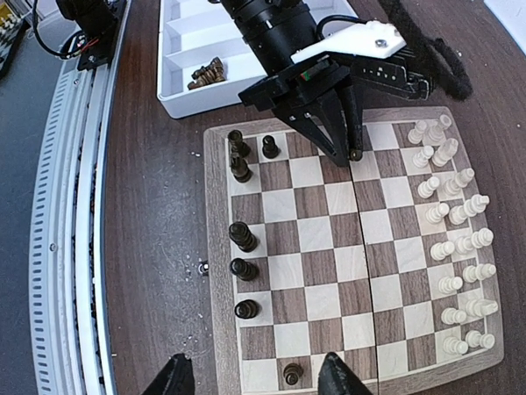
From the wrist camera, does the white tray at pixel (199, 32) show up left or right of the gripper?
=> Left
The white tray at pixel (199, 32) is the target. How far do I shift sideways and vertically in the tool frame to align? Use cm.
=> Left by 8 centimeters, up by 17 centimeters
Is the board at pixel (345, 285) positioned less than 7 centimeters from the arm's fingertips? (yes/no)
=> No
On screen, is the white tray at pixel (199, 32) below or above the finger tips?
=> Above
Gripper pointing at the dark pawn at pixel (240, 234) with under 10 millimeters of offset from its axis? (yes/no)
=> No
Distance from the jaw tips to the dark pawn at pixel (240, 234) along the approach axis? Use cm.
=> 13 centimeters
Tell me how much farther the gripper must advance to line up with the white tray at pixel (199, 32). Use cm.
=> 41 centimeters
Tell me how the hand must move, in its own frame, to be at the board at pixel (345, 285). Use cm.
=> Right by 8 centimeters, down by 7 centimeters, forward by 14 centimeters
